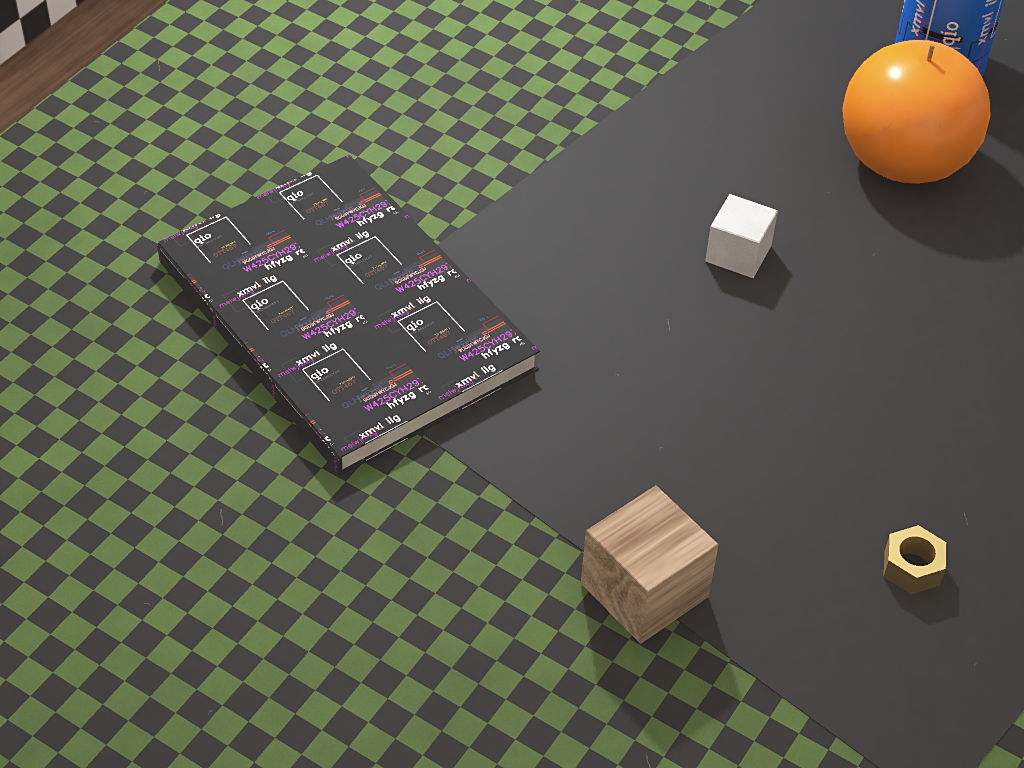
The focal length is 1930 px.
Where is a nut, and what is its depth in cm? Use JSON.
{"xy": [919, 547], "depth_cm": 88.5}
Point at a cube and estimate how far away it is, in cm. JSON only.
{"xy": [648, 563], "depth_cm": 83.2}
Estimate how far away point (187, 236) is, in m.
0.99
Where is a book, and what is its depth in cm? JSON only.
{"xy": [347, 312], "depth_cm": 95.9}
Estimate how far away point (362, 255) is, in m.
0.98
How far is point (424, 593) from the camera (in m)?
0.87
